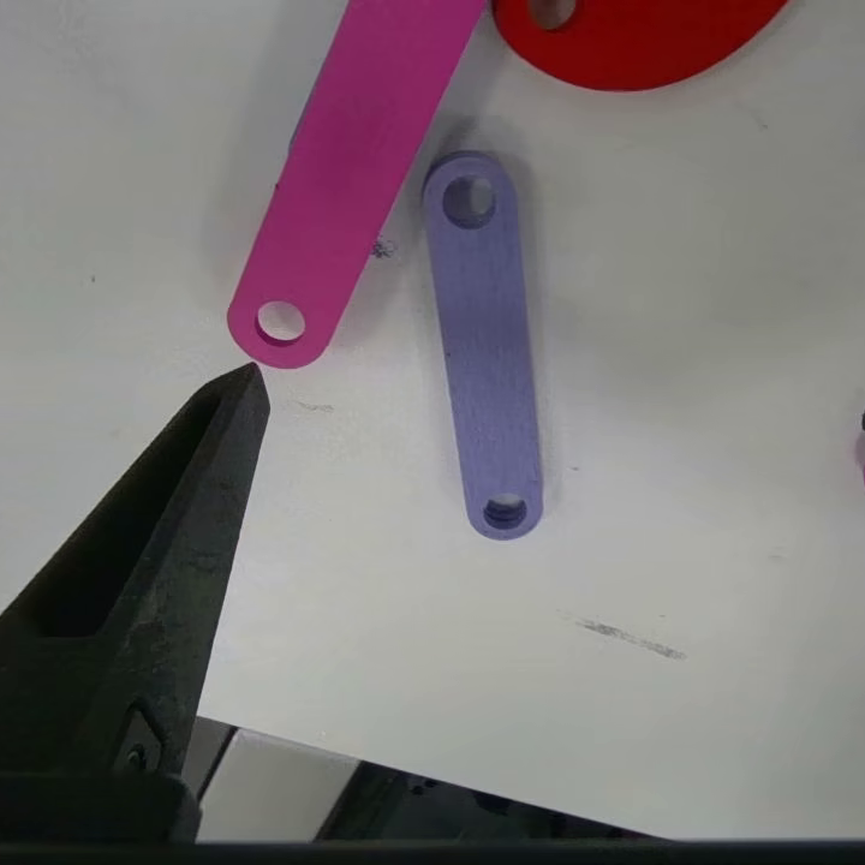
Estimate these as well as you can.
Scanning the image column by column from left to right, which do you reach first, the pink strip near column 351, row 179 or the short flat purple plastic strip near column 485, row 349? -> The pink strip.
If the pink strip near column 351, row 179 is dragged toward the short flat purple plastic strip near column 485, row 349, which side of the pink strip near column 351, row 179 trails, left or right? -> Left.
